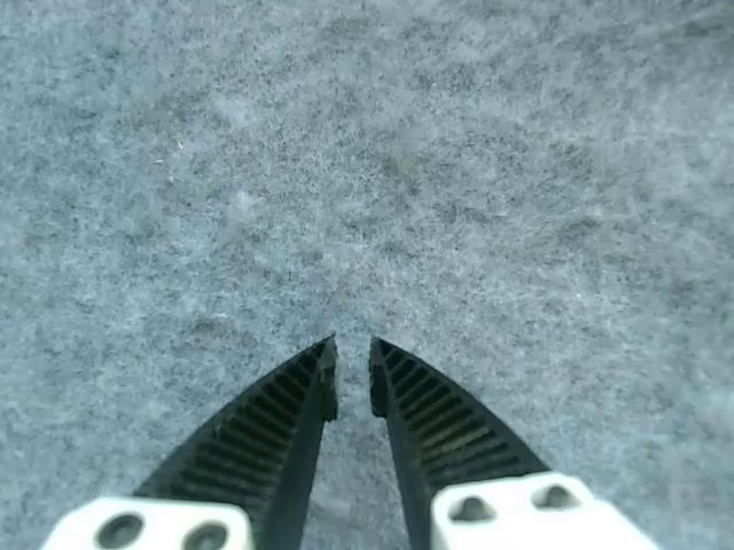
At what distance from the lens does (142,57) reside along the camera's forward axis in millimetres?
146

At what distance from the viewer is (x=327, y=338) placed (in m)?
0.129

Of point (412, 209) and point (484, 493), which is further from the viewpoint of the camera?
point (412, 209)

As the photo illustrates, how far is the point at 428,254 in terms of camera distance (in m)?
0.134

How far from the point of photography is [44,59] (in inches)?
5.90

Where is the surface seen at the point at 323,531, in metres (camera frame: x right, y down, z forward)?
(-0.011, 0.064, 0.131)

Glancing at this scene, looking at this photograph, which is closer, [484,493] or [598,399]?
[484,493]

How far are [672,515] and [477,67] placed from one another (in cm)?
12.0

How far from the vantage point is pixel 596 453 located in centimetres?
12.6

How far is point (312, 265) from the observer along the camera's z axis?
137 mm

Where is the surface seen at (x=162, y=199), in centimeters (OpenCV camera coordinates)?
(-5.6, -2.1, 14.2)

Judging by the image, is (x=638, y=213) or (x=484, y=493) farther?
(x=638, y=213)

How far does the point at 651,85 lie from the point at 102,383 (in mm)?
161

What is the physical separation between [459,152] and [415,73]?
0.078 feet

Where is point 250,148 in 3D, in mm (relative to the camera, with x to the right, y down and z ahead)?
(-32, -35, 141)

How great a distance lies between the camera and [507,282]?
132mm

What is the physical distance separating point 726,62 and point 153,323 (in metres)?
0.161

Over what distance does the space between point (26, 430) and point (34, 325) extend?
28 mm

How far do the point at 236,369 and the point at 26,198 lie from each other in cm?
7.8

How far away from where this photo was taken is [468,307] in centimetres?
13.2

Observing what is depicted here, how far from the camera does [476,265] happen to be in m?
0.133
